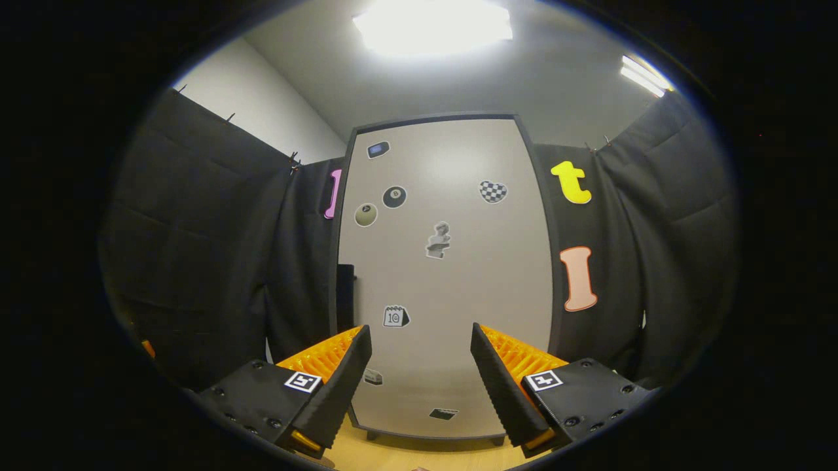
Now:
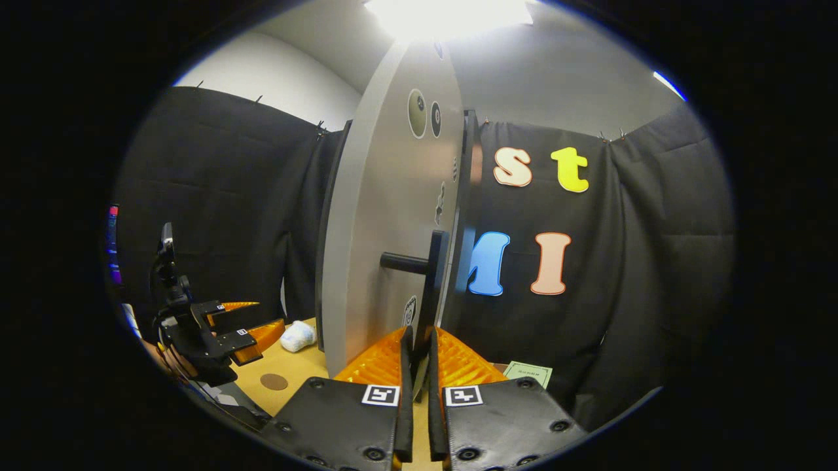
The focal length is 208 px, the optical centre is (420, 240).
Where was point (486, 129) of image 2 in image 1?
hidden
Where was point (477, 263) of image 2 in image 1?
hidden
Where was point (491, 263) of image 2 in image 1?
hidden
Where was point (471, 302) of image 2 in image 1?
hidden
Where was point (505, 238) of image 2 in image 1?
hidden
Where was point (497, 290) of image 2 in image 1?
hidden
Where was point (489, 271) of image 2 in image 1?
hidden
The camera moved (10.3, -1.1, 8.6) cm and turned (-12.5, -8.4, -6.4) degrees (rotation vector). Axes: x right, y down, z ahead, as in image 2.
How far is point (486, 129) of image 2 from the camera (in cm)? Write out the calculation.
In image 1: hidden, so can't triangulate
Depth ≈ 91.0 cm
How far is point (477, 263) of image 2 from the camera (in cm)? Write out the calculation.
In image 1: hidden, so can't triangulate
Depth ≈ 82.8 cm
